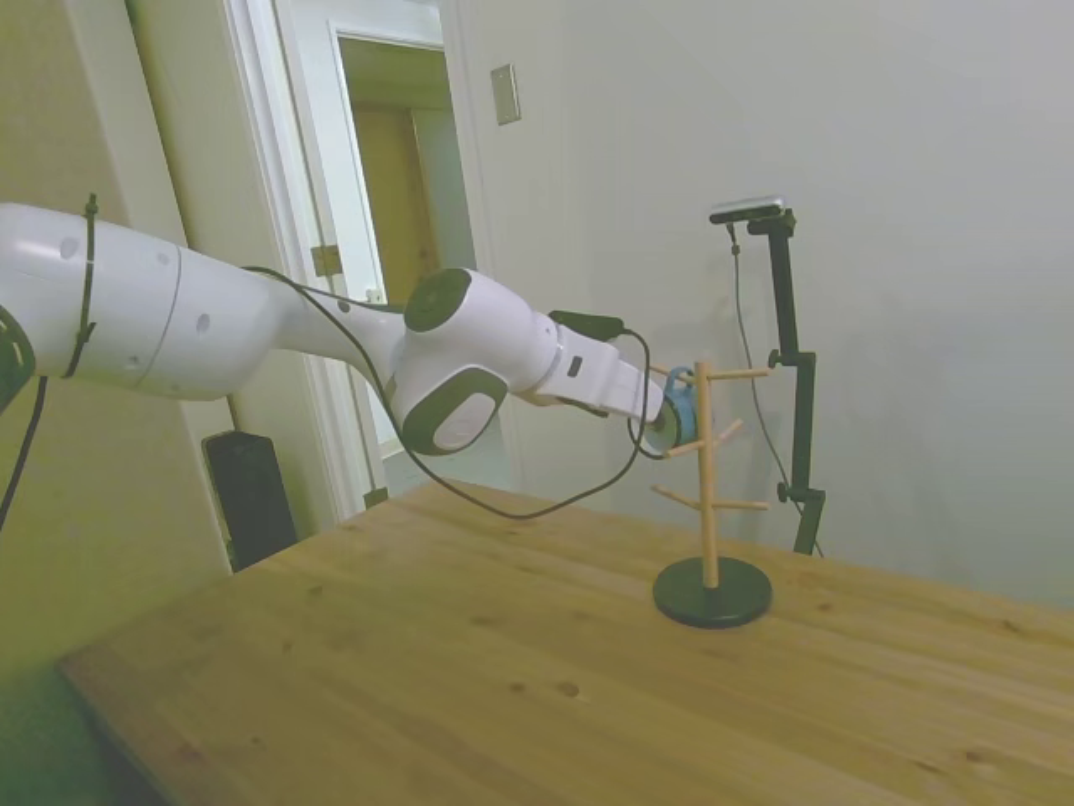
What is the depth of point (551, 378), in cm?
65.0
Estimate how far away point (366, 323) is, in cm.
65.3
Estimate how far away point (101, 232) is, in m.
0.41
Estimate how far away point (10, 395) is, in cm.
35.7
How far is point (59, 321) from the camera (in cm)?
39.1
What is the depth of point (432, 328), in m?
0.56
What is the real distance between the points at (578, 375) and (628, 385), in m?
0.05
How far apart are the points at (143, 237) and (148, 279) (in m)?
0.04
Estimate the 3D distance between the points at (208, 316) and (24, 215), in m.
0.11
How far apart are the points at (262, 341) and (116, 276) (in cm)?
10.3
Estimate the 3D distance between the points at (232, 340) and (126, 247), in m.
0.08
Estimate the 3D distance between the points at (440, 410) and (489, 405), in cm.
4.8
